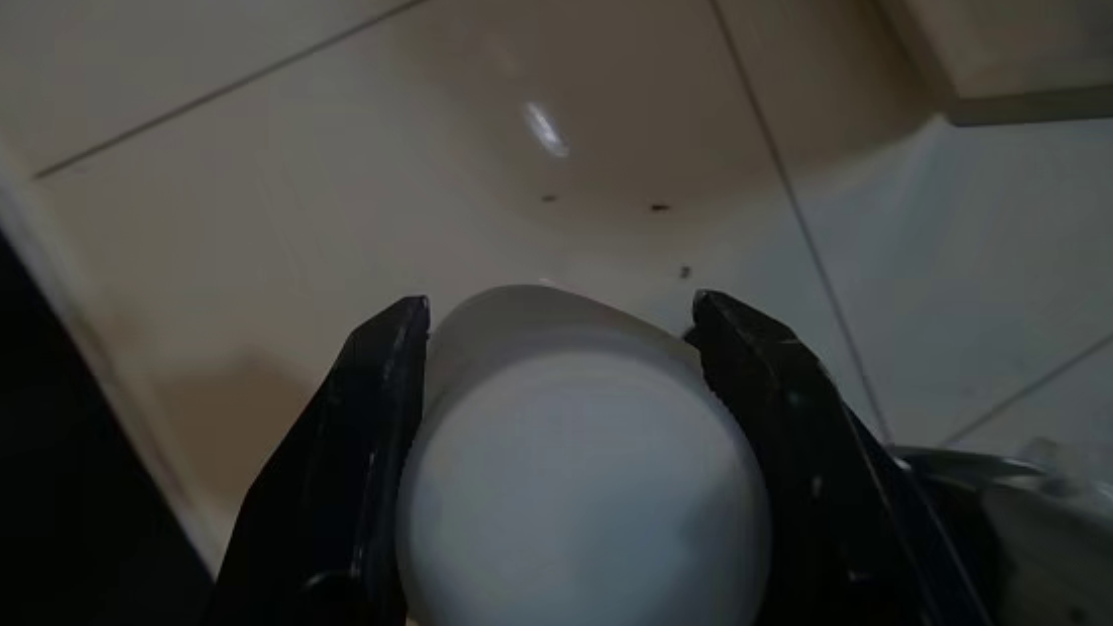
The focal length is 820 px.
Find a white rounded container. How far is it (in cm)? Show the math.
Pixel: (576, 532)
Endpoints: (402, 479), (771, 549)
Size in the image = √((771 − 402)² + (549 − 479)²) = 376 px
Physical size ≈ 3.4 cm
Depth = focal length × physical size ÷ size in the image = 820 × 3.4 ÷ 376 = 7.4 cm
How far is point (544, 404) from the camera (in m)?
0.077
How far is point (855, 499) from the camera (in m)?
0.069
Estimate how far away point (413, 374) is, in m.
0.088
